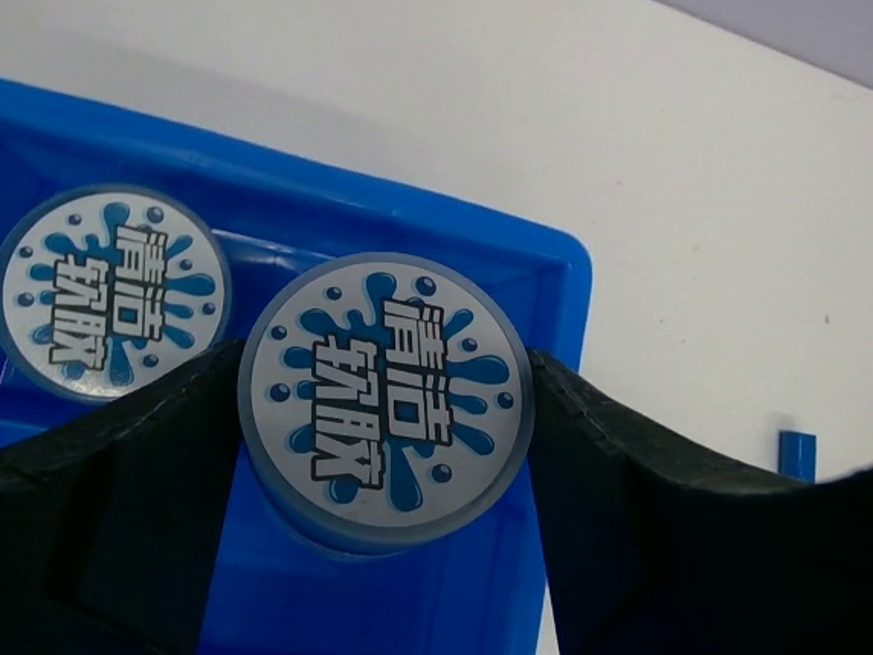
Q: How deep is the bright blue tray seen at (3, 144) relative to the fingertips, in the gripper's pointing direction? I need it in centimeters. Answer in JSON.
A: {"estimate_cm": 6}
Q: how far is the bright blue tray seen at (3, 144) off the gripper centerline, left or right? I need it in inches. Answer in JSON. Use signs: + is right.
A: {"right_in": -4}
